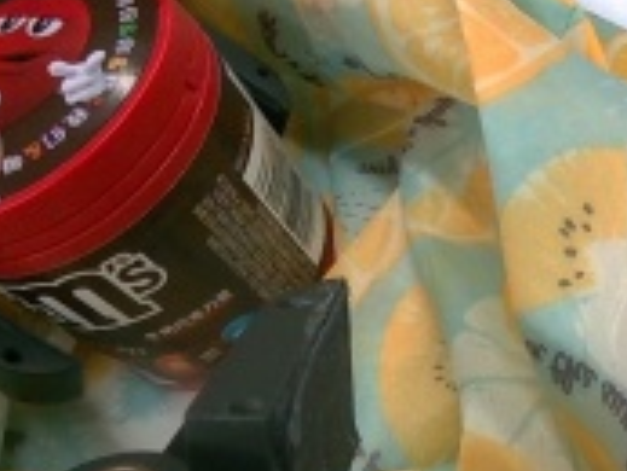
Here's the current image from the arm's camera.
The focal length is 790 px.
Quick one: depth of point <538, 454>?
[a] 225 millimetres [b] 126 millimetres
b

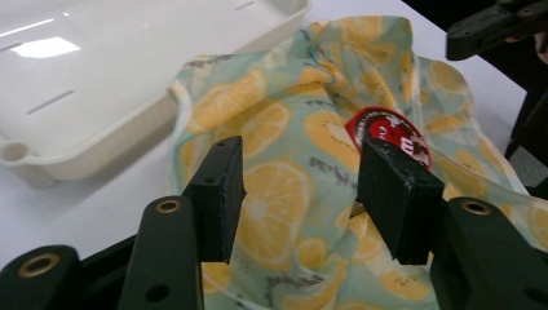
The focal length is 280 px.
Quick one: depth of point <381, 25>?
[a] 807 millimetres [b] 421 millimetres [c] 115 millimetres [d] 220 millimetres
d

